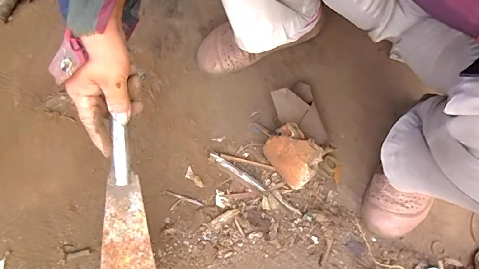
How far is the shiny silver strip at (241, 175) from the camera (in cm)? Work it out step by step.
Edges: (209, 154), (265, 192)
Physical size ≈ 10.2 cm
Apparent size = √((265 − 209)² + (192 − 154)²) = 68 px
Focal length ≈ 350 px
Distance from the camera = focal length × physical size / apparent size = 350 × 10.2 / 68 = 52.5 cm
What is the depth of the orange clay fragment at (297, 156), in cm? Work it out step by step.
Edges: (270, 136), (311, 178)
Physical size ≈ 8.7 cm
Apparent size = √((311 − 270)² + (178 − 136)²) = 59 px
Distance from the camera = focal length × physical size / apparent size = 350 × 8.7 / 59 = 51.6 cm
